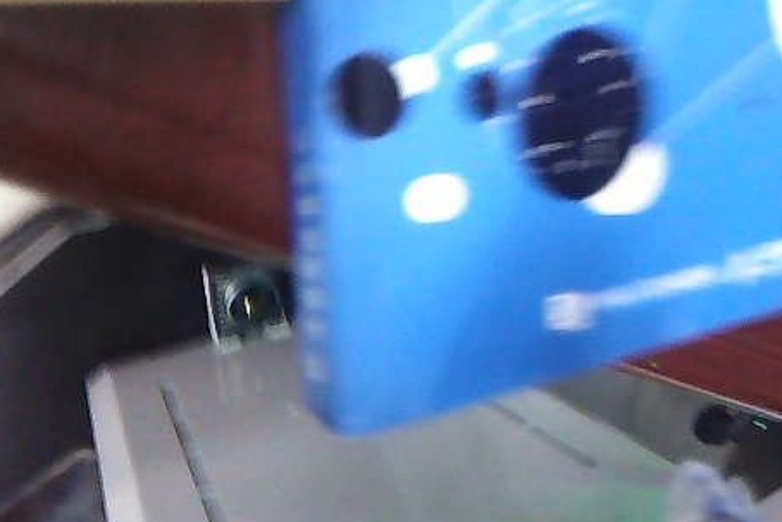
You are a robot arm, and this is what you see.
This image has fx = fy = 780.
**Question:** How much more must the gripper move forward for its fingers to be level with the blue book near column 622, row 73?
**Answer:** 7 centimetres

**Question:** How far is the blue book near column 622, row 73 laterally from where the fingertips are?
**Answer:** Right 4 centimetres

